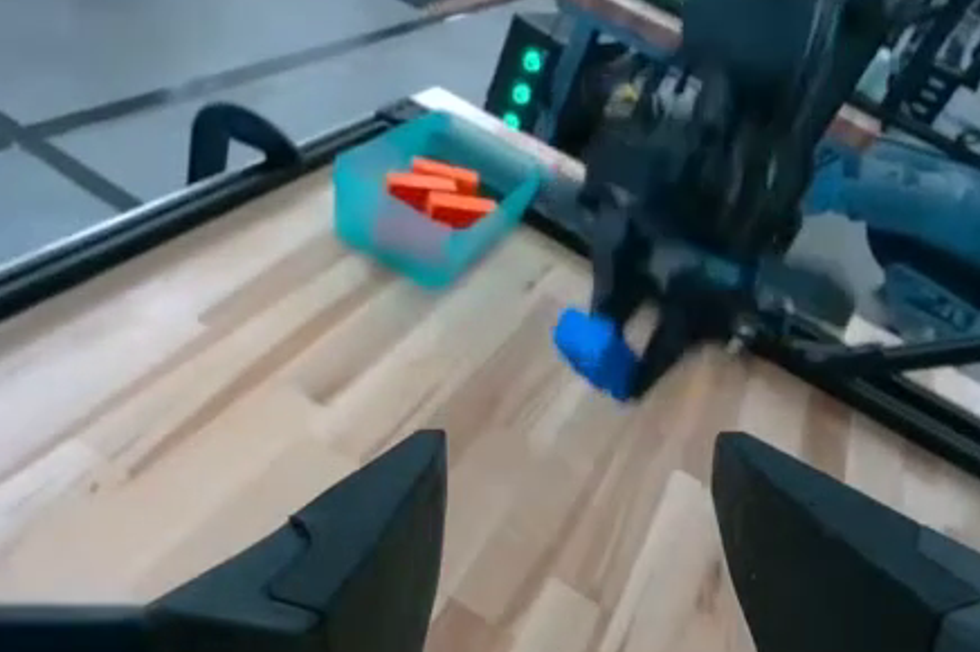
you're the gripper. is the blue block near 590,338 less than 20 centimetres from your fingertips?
No.
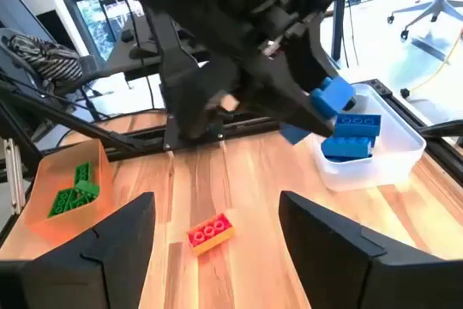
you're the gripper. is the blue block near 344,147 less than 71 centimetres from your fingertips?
Yes.
